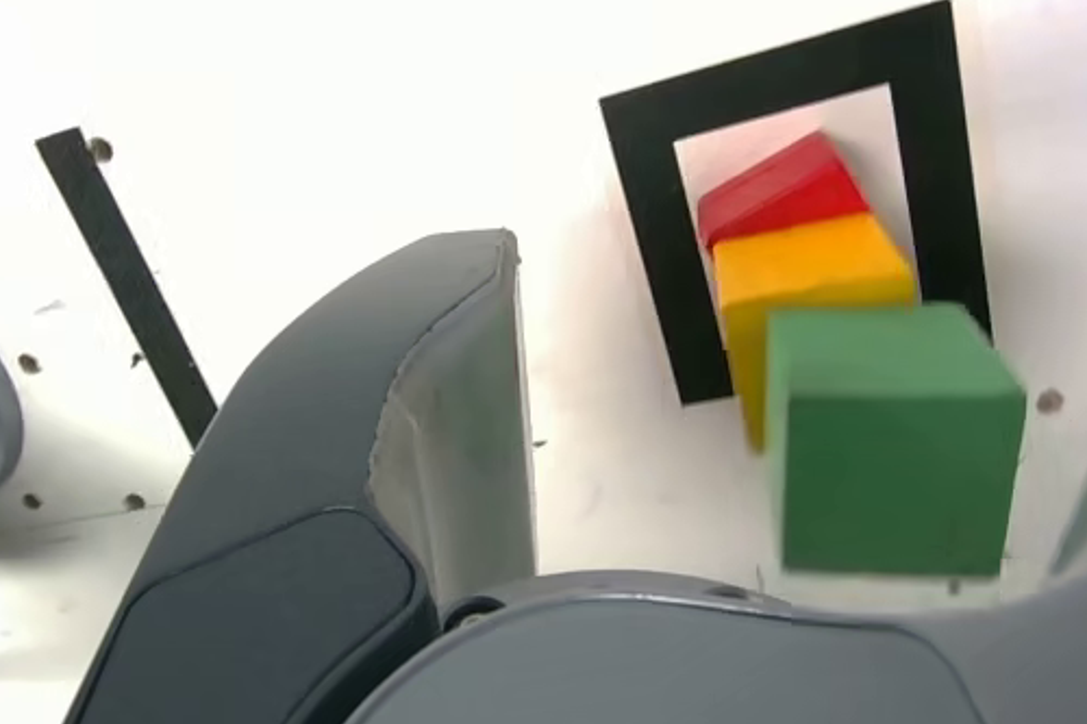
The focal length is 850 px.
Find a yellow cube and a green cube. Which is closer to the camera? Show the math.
Yellow cube: pixel (840, 261), depth ~ 19.1 cm
Green cube: pixel (896, 412), depth ~ 15.1 cm
Comparison: 15.1 < 19.1
Closer to the camera: green cube
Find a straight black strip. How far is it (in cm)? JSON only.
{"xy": [90, 201], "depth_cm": 29.8}
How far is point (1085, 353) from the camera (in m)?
0.256
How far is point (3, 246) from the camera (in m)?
0.313
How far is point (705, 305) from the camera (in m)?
0.272
